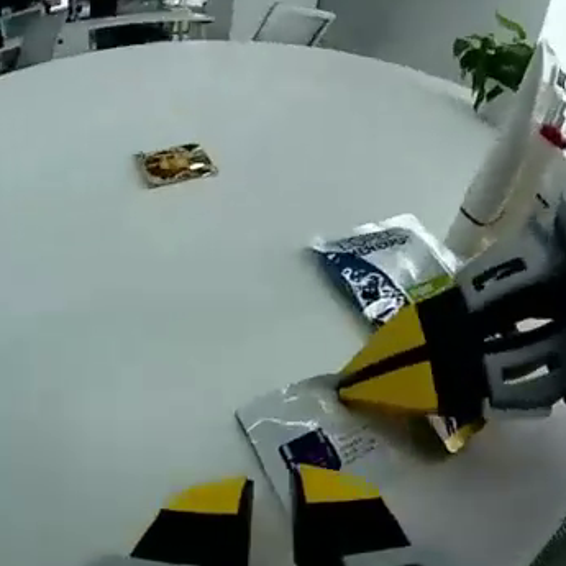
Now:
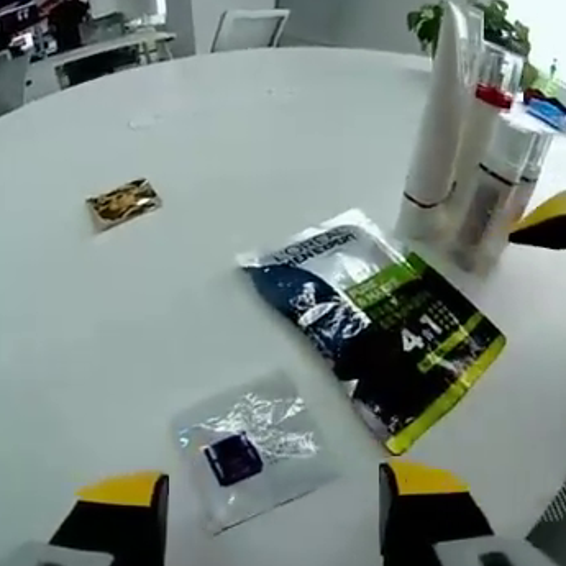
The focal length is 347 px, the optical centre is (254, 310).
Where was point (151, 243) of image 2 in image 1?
[207, 210]
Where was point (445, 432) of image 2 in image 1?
[490, 437]
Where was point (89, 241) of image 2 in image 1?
[136, 198]
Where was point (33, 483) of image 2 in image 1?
[55, 458]
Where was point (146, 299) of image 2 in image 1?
[204, 266]
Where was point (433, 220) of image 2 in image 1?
[481, 237]
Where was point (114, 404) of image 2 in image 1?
[165, 375]
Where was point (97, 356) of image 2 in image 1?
[145, 319]
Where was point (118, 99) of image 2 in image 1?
[161, 67]
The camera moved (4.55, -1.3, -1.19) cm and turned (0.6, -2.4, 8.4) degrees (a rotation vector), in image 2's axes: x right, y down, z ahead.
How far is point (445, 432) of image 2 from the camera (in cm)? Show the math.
In image 1: (490, 437)
Lens distortion: too large to triangulate
Depth by eye ~ 15.8 cm
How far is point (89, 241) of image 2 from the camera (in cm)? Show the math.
In image 1: (136, 198)
Lens distortion: too large to triangulate
Depth by eye ~ 26.1 cm
